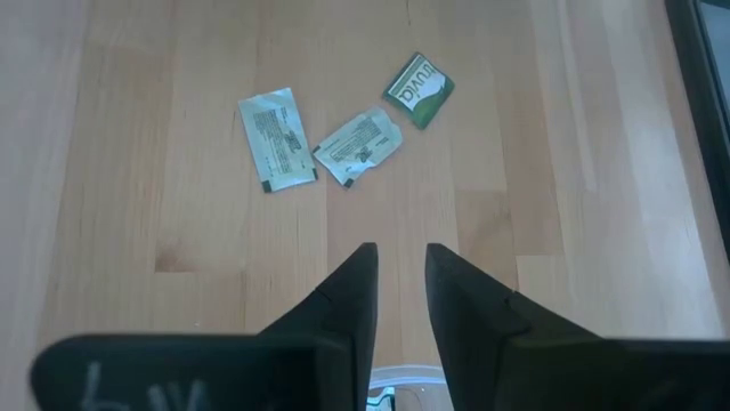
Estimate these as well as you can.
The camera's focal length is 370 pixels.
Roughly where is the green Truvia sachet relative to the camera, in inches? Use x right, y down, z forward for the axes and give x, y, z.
(1.6, -3.4, 10.8)
